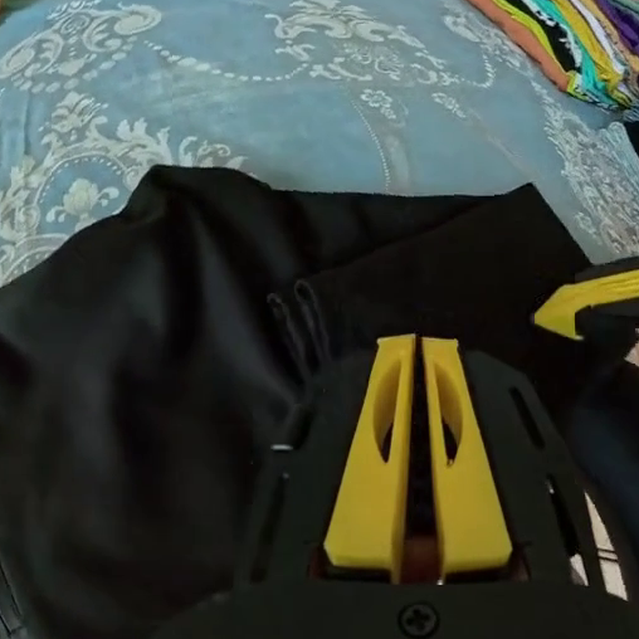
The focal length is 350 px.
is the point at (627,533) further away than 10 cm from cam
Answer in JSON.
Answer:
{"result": true}
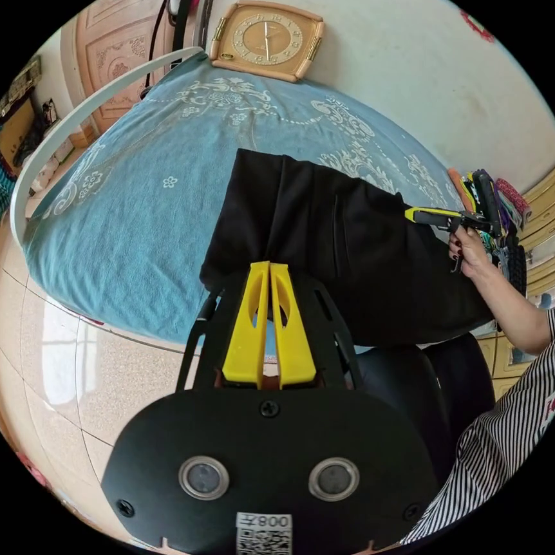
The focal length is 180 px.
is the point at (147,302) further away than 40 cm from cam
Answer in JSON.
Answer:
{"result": false}
